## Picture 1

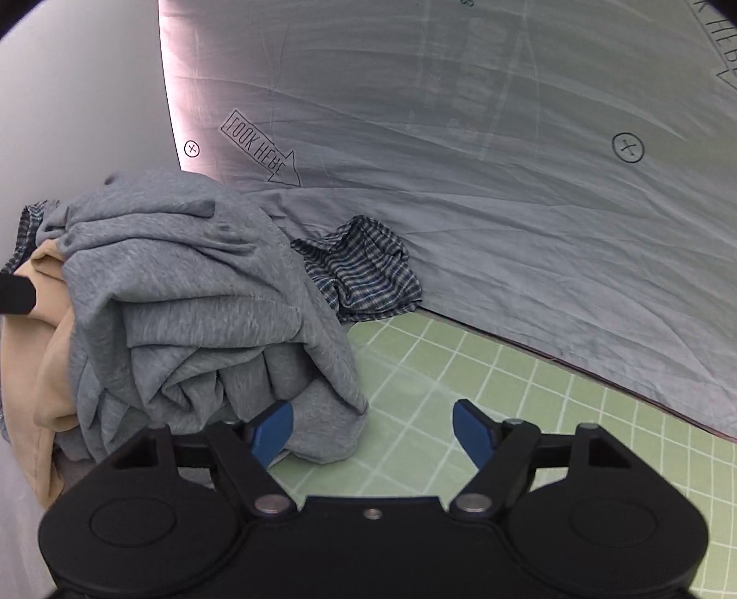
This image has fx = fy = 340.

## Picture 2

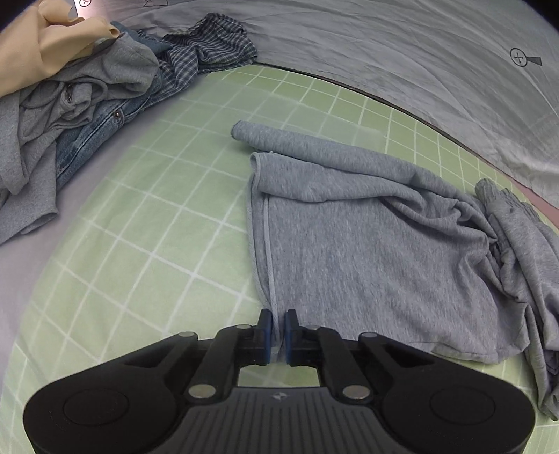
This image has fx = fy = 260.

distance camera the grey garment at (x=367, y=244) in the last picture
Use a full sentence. The grey garment at (x=367, y=244) in the last picture has a depth from the camera of 19.0 cm.
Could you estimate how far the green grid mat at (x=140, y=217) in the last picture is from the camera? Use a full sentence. The distance from the camera to the green grid mat at (x=140, y=217) in the last picture is 19.3 cm.
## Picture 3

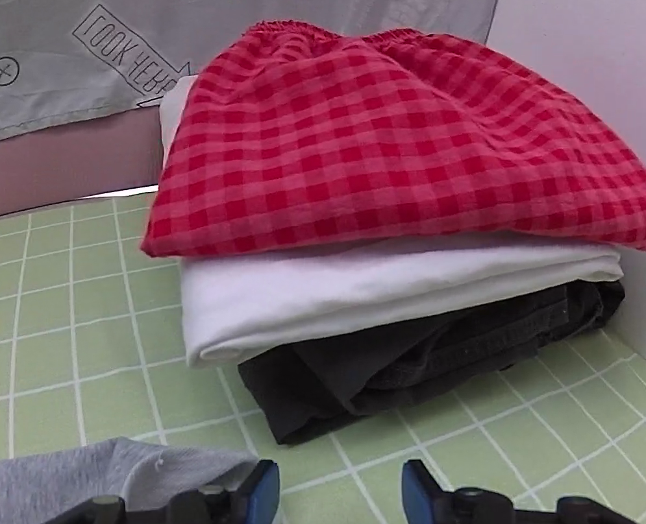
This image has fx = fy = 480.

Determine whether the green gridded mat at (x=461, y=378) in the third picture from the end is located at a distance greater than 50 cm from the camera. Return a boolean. false
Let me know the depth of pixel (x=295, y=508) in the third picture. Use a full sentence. The depth of pixel (x=295, y=508) in the third picture is 17.7 cm.
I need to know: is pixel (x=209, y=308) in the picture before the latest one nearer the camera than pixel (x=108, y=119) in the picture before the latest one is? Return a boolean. true
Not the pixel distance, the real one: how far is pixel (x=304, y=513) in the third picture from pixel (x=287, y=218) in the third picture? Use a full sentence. The distance separating pixel (x=304, y=513) in the third picture and pixel (x=287, y=218) in the third picture is roughly 11.6 cm.
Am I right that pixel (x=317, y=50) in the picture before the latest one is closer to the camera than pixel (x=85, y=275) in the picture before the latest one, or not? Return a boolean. false
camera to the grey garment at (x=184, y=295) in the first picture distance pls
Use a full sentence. The camera sees the grey garment at (x=184, y=295) in the first picture at a depth of 13.4 cm.
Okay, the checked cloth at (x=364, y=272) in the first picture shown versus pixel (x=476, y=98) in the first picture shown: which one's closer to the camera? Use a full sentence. Between the checked cloth at (x=364, y=272) in the first picture shown and pixel (x=476, y=98) in the first picture shown, the one that comes first in depth is pixel (x=476, y=98) in the first picture shown.
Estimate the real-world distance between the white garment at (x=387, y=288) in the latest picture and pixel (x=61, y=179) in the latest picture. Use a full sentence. The straight-line distance between the white garment at (x=387, y=288) in the latest picture and pixel (x=61, y=179) in the latest picture is 33.1 cm.
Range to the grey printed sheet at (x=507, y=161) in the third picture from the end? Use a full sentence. The grey printed sheet at (x=507, y=161) in the third picture from the end appears at a camera distance of 26.4 cm.
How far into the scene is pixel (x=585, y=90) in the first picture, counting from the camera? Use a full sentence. The camera sees pixel (x=585, y=90) in the first picture at a depth of 17.8 cm.
